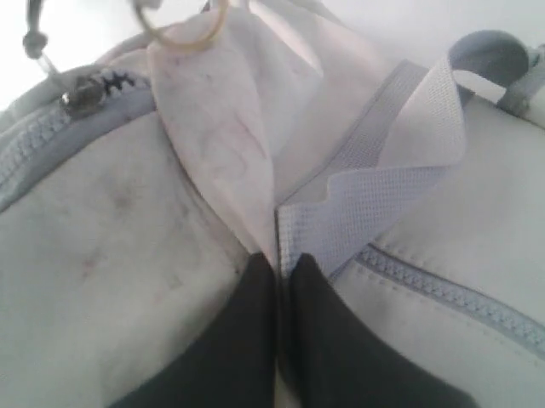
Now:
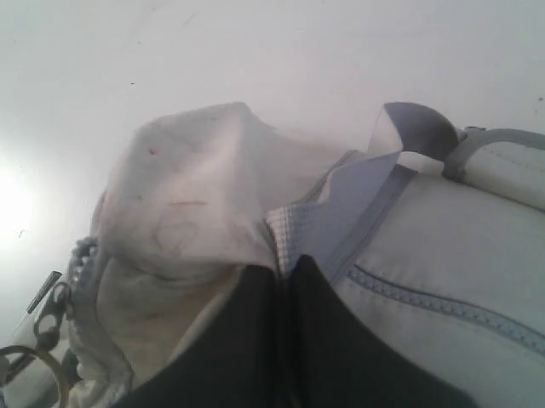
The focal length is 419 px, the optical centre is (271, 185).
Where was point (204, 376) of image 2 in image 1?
on the gripper
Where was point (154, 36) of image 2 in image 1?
out of view
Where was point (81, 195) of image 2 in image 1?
[112, 44]
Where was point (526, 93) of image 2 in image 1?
out of view
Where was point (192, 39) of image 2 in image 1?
out of view
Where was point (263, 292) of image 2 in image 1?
on the gripper
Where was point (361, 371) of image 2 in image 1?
on the gripper
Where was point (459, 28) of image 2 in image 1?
out of view
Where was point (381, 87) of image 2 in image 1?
out of view
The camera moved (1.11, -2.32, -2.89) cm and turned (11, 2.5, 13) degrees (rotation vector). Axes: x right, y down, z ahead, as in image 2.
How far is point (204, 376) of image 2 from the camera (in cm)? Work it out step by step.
Same point in image 1: it moves with the camera, so can't triangulate
Depth ≈ 6.5 cm
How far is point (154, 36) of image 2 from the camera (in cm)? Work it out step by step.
Same point in image 1: out of view, so can't triangulate
Depth ≈ 43.4 cm
